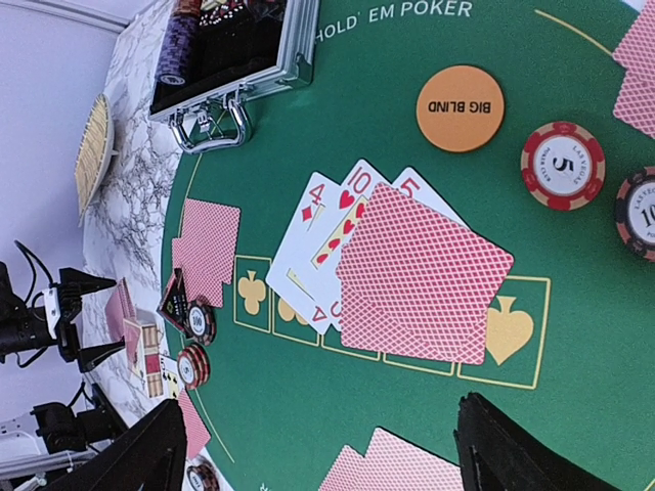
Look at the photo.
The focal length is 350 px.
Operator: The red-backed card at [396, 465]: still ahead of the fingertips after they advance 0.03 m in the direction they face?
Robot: yes
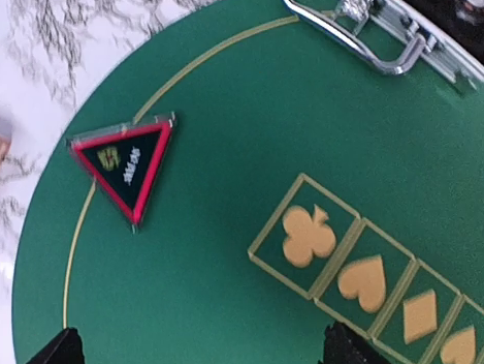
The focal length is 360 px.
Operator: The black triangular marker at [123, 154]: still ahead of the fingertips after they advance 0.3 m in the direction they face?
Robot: no
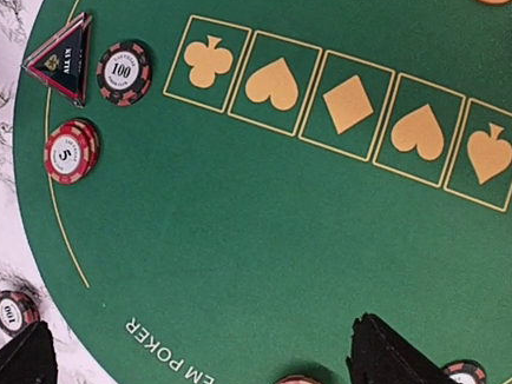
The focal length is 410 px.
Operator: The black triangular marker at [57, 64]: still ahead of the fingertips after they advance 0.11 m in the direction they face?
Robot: yes
